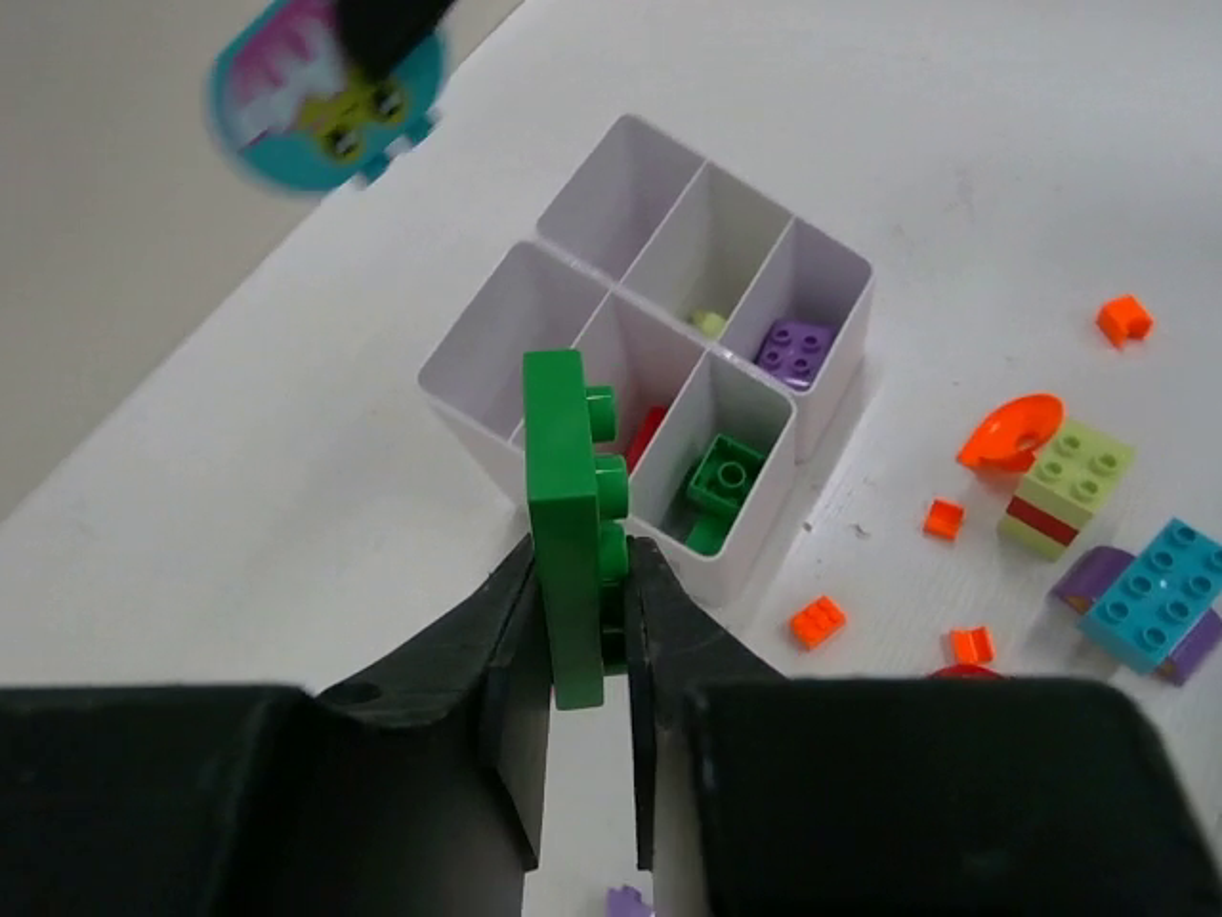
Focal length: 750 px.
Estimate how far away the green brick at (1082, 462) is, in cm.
34.7
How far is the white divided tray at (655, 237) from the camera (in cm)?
39.2
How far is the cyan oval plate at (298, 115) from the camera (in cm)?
19.7
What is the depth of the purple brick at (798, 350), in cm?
40.7
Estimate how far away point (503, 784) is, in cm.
7.7
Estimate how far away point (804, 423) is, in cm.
38.1
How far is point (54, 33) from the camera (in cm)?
43.7
